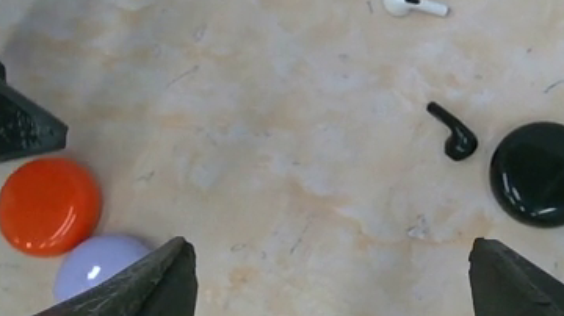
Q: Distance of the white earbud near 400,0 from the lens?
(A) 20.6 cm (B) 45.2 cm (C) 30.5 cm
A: C
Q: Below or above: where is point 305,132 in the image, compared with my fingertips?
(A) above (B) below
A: A
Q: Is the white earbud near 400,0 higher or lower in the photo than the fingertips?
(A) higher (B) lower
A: A
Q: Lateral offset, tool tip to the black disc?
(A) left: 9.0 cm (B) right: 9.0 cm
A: B
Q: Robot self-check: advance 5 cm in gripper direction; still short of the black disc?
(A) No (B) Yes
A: B
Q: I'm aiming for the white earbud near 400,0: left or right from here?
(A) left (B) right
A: B
